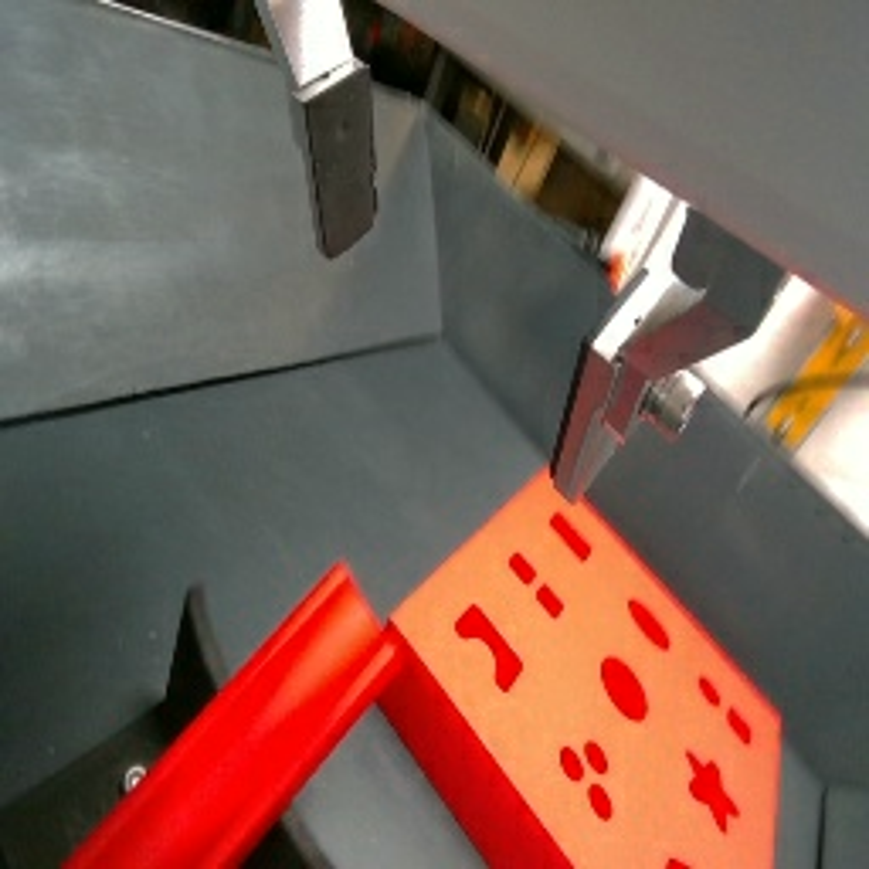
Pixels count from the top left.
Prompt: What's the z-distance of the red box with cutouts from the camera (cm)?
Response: Roughly 31.4 centimeters from the viewpoint.

